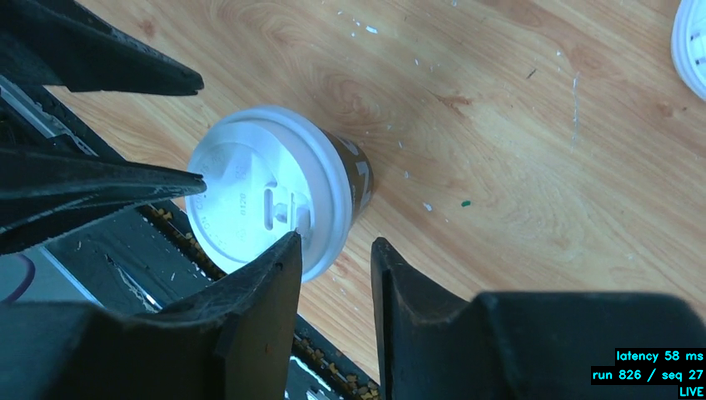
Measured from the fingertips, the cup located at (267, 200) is 37 mm away.
